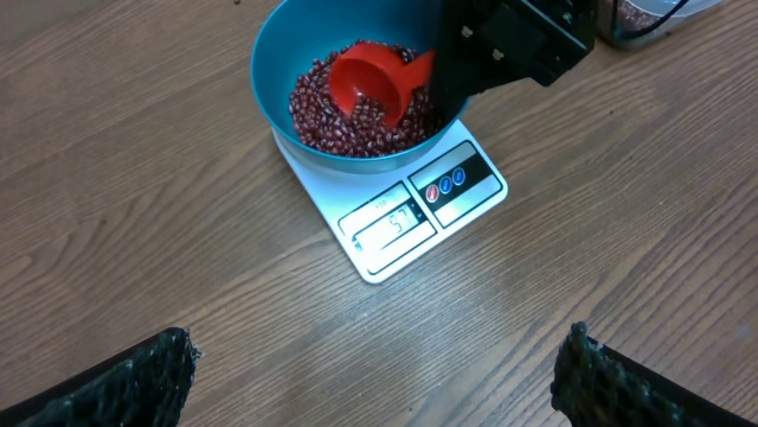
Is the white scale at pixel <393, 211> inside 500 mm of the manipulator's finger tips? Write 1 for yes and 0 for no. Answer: 1
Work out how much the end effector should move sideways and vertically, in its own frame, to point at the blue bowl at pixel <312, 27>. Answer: left: 59 mm / up: 71 mm
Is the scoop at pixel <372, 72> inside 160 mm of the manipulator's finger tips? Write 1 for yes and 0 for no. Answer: 0
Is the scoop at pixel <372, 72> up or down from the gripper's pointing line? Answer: up
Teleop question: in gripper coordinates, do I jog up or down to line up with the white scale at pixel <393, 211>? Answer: down
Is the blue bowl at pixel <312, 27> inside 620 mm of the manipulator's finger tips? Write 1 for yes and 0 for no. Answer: 1
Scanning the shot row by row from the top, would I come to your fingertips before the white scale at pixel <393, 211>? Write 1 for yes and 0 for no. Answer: 0
